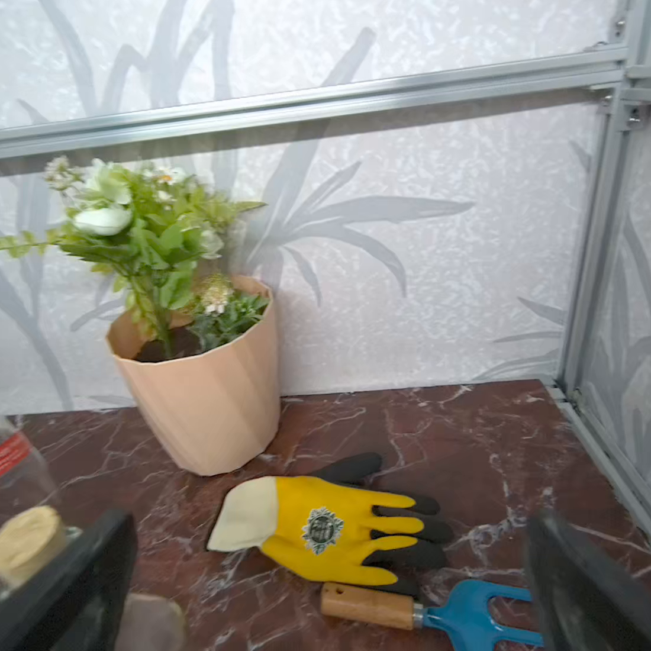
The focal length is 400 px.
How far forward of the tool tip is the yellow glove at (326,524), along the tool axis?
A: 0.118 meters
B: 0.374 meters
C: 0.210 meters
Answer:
C
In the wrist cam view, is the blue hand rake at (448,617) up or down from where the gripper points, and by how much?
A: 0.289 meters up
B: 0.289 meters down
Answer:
B
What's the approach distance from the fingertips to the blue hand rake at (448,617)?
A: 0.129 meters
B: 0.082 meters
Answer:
A
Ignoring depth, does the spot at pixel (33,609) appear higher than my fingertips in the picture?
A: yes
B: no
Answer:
B
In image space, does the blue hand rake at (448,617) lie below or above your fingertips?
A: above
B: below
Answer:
B
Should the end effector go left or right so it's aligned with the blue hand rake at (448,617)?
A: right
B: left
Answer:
A
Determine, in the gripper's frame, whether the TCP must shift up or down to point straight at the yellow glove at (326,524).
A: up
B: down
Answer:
B
